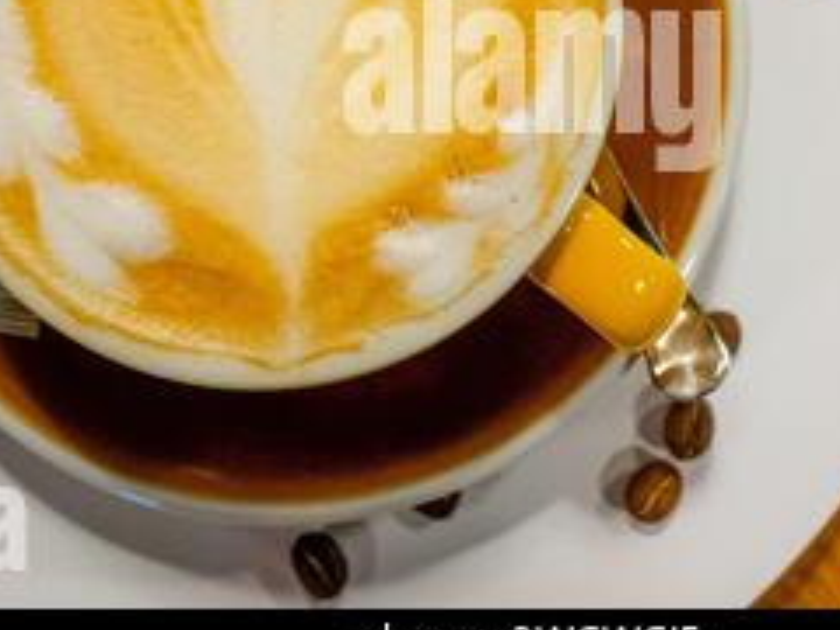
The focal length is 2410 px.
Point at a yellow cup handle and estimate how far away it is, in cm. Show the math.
Location: (610, 278)
Edge pixels: (561, 229), (663, 330)
Apparent span = sqrt((663 - 561)**2 + (330 - 229)**2) = 144 px
Real span ~ 2.2 cm
Depth = focal length * real span / apparent span = 2410 * 2.2 / 144 = 36.8 cm
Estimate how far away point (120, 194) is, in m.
0.362
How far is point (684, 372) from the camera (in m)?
0.389
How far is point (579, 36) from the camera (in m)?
0.371
